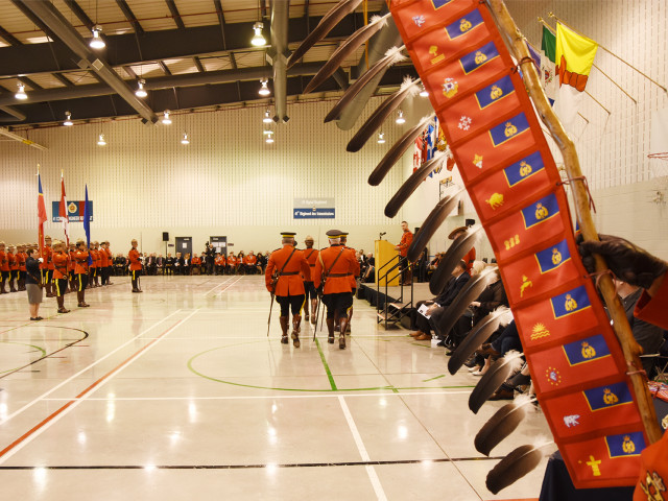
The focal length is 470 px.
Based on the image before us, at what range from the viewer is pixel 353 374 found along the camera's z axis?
625cm

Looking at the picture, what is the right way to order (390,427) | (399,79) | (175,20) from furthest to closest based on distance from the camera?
(399,79) → (175,20) → (390,427)

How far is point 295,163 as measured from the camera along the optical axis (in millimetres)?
26736

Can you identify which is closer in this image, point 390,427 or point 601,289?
point 601,289

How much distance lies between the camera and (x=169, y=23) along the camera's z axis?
14774 mm

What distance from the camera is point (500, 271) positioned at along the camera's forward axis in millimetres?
1228

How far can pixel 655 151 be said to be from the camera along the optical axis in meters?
7.60

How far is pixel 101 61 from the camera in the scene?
48.1ft

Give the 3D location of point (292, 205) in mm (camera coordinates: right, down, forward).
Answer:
(-2344, -2601, 26853)

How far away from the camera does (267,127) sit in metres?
25.1

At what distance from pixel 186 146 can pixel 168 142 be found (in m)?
1.02

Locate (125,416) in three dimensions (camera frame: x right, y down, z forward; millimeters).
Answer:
(-2055, 1646, 4695)

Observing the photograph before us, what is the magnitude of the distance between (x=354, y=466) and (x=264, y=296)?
1246 centimetres

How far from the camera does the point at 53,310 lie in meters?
12.7

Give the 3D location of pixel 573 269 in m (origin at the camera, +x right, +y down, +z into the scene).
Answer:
(0.58, 0.05, 1.12)

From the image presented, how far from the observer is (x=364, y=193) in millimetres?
26516

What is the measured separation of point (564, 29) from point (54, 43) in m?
14.8

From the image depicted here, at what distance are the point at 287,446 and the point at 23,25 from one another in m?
16.2

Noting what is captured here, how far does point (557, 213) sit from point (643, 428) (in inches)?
21.0

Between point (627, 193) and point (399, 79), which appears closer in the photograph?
point (627, 193)

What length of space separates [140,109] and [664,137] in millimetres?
19264

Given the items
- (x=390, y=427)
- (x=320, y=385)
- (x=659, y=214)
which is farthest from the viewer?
(x=659, y=214)

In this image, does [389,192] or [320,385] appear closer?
[320,385]
